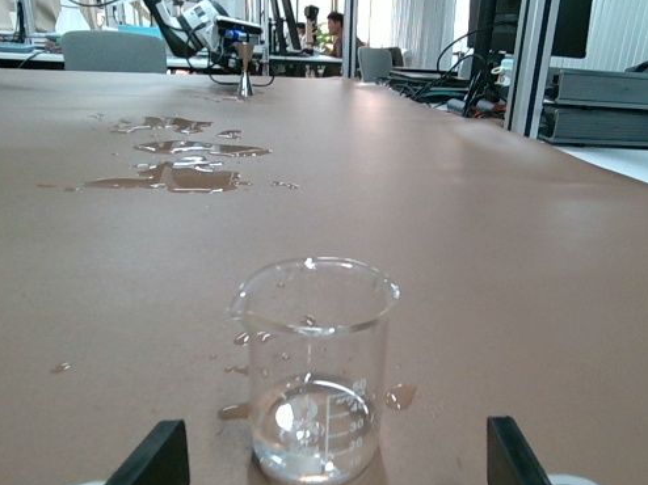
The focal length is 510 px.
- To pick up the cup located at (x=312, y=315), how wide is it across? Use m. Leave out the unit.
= 0.050
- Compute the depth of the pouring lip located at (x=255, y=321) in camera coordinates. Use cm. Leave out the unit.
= 17.9
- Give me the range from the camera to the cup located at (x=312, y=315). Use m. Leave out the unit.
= 0.210
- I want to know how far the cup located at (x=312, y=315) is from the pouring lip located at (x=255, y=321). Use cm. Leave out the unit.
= 3.6
